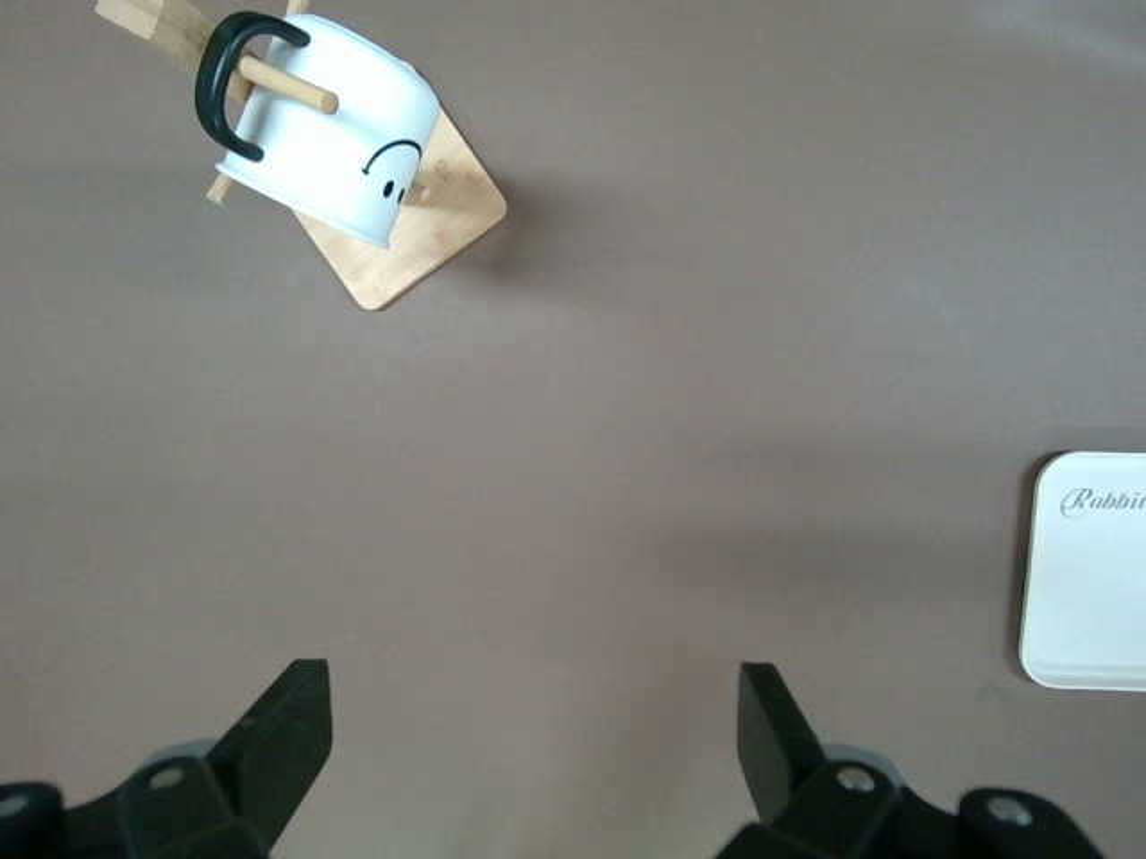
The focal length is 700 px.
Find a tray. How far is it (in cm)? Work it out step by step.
Pixel: (1093, 573)
Endpoints: (1081, 451), (1081, 689)
Span in the image = 689 - 451 = 238 px
Real span ≈ 22.1 cm
Depth = focal length * real span / span in the image = 700 * 22.1 / 238 = 65.0 cm
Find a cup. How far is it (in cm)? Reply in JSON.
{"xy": [342, 154], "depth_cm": 33.7}
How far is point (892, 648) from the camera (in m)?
0.645
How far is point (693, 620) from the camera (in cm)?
65.1
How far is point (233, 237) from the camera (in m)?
0.628
